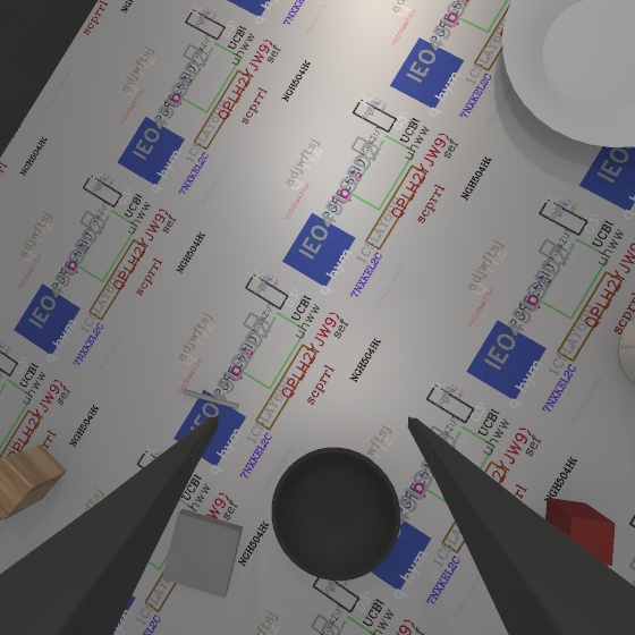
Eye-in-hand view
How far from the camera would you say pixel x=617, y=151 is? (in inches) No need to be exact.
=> 10 inches
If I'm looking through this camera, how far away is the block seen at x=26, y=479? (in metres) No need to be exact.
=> 0.24 metres
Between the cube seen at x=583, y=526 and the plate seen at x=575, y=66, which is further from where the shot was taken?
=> the plate
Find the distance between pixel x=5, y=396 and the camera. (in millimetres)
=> 273 millimetres
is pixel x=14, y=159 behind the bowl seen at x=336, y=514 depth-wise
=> yes
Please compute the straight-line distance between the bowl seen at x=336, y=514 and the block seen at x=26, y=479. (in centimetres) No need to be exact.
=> 22 centimetres
